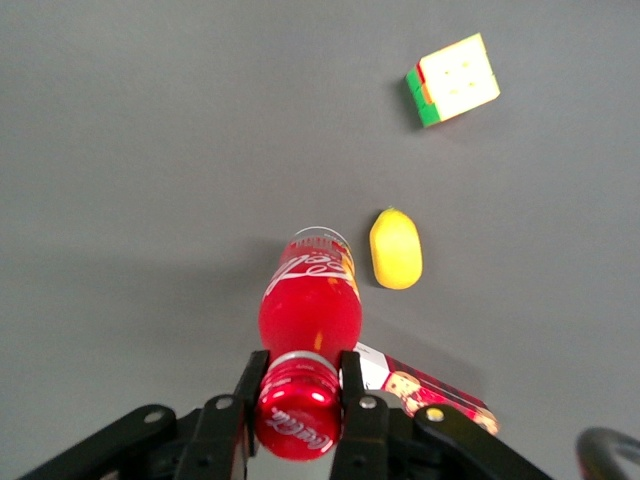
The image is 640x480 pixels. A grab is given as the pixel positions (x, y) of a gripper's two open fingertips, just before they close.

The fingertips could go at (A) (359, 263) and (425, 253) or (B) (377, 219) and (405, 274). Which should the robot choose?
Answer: A

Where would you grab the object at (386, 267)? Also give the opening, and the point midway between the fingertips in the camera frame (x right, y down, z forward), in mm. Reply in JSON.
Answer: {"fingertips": [[359, 252], [422, 242]], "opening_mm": 67, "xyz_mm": [70, 7, 405]}

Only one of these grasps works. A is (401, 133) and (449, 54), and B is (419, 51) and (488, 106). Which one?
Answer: B

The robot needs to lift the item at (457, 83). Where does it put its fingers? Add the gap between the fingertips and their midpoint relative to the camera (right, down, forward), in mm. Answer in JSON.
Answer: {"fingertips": [[432, 41], [454, 130]], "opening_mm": 85, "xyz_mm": [114, -148, 368]}

